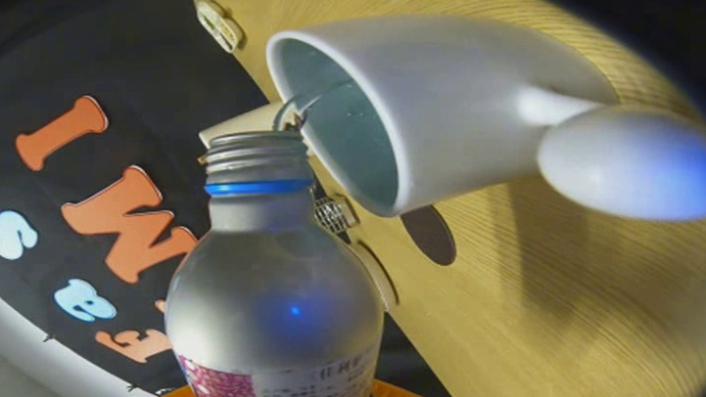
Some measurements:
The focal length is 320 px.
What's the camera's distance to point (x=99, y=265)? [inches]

25.8 inches.

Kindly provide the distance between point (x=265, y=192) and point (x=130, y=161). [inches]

29.6 inches.

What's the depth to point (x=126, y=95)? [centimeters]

58.9 centimeters.

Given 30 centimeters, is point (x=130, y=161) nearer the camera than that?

No.

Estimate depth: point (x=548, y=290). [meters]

0.177 meters.

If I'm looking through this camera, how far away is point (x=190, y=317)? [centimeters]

6.9 centimeters.

